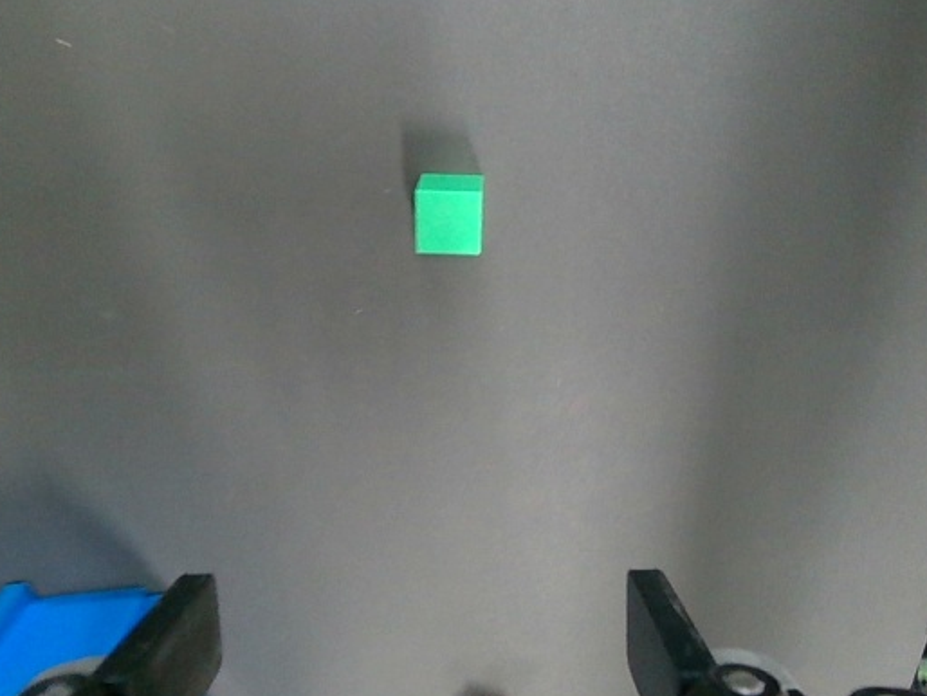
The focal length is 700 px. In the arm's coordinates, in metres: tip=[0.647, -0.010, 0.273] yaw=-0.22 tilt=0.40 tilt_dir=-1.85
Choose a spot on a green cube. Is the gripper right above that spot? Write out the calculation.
Green cube: at (448, 213)
Spot straight below the gripper: (462, 239)
Error right in the image ≈ -0.006 m
Error up in the image ≈ 0.024 m
Image right, in the arm's axes = (cos(yaw), sin(yaw)) = (cos(-0.22), sin(-0.22)) = (0.976, -0.218)
Image up, in the arm's axes = (-sin(yaw), cos(yaw)) = (0.218, 0.976)
Move = error right * image right + error up * image up = -0.006 * (0.976, -0.218) + 0.024 * (0.218, 0.976) = (-0.001, 0.025) m
Goal = tip + move = (0.647, -0.010) + (-0.001, 0.025) = (0.646, 0.015) m
Distance to move = sqrt((-0.001)^2 + 0.025^2) = 0.025 m
Lined up (within 0.02 m)? 0.025 >= 0.02, so no
